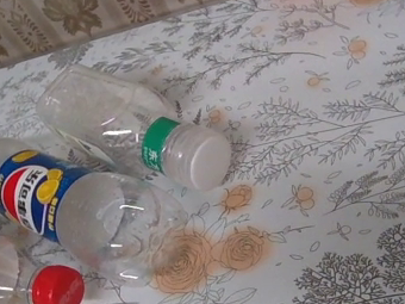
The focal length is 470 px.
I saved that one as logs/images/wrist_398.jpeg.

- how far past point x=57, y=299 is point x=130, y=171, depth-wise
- Around 2.5 in, I think.
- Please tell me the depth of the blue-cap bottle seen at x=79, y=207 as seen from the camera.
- Estimated at 11.0 in.
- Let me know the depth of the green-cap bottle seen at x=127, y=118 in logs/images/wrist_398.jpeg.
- About 12.6 in.
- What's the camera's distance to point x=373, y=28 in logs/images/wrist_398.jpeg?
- It's 14.0 in away.
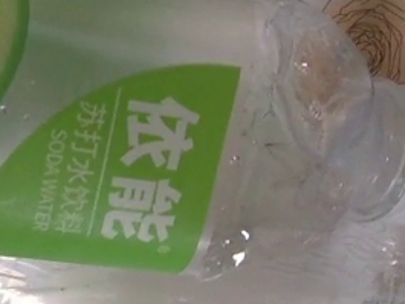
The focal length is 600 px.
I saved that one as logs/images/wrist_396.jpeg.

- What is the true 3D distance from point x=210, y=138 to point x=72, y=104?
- 0.9 in or so.
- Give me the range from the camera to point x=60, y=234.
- It's 3.8 in away.
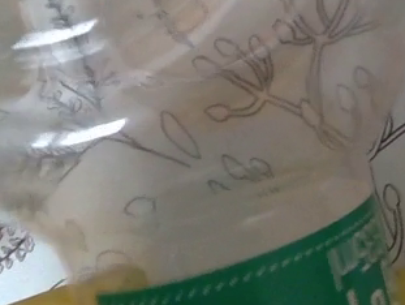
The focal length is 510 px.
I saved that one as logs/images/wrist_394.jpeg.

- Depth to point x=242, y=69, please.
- 3.7 in.
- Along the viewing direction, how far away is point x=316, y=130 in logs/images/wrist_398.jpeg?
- 12.6 in.
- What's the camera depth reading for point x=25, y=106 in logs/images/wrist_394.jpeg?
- It's roughly 4.2 in from the lens.
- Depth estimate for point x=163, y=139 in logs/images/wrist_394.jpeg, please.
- Roughly 3.8 in.
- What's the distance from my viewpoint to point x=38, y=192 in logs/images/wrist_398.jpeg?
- Roughly 11.8 in from the viewpoint.
